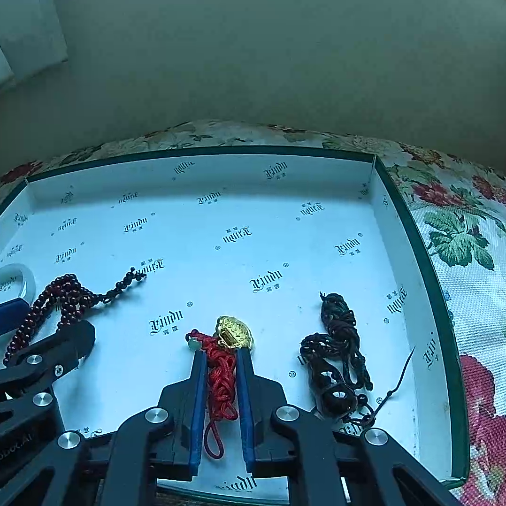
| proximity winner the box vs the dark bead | the box |
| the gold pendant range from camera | 5 inches |
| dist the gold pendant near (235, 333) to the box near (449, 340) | 4 inches |
